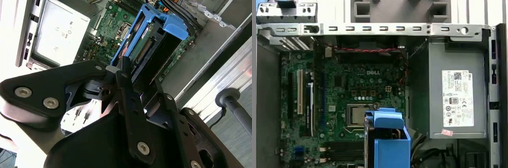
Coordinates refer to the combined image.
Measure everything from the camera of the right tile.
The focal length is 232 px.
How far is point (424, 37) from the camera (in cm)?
31.8
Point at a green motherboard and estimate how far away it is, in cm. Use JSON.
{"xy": [340, 101], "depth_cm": 45.2}
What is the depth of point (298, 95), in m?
0.435
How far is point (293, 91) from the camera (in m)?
0.446
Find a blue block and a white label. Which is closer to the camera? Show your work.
Blue block: pixel (392, 156), depth ≈ 12.2 cm
White label: pixel (457, 95), depth ≈ 31.7 cm
Comparison: 12.2 < 31.7
Closer: blue block
